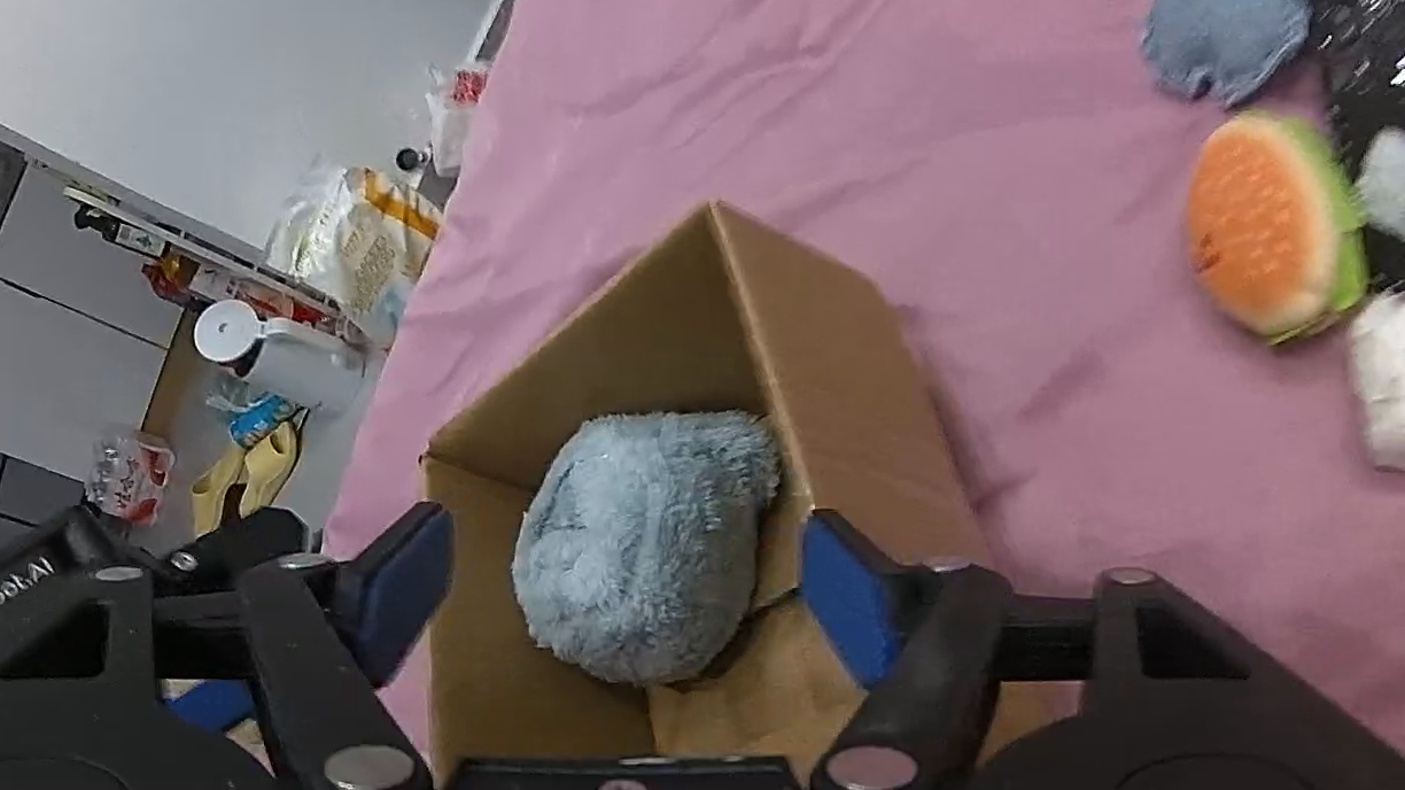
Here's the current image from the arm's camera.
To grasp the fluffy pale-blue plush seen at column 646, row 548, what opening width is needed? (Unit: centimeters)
It's about 8.1 centimeters across.
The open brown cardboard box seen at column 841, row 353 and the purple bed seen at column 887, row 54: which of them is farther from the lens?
The purple bed lies farther out.
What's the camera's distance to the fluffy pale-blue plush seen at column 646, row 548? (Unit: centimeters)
The camera is 24.5 centimeters from the fluffy pale-blue plush seen at column 646, row 548.
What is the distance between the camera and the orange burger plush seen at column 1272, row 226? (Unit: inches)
I'd say 6.6 inches.
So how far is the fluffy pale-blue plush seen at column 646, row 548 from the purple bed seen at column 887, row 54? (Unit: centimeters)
I get 22.0 centimeters.
